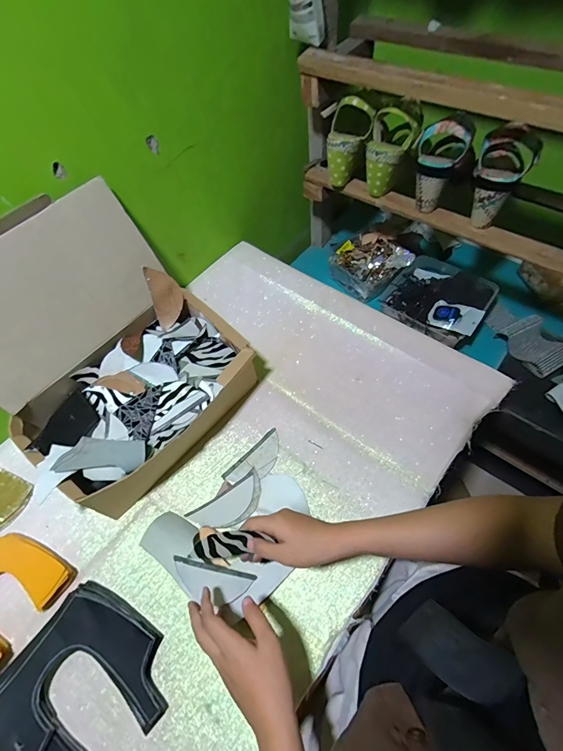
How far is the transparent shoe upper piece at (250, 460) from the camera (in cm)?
58.0
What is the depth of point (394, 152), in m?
0.628
